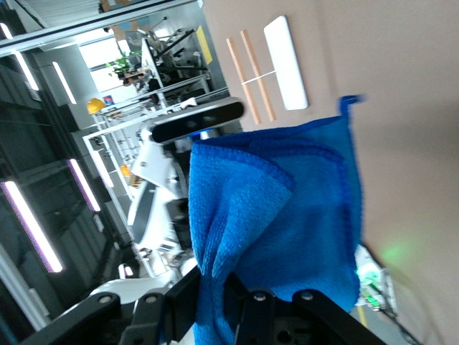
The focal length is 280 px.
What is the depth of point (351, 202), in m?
0.150
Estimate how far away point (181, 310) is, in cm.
10.9
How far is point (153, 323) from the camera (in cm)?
9.1
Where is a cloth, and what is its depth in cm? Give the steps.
Location: (286, 209)
Edges: (189, 219), (361, 219)
Apparent span = 361 - 189 = 172 px
Real span ≈ 9.4 cm
Depth = focal length * real span / apparent span = 280 * 9.4 / 172 = 15.3 cm
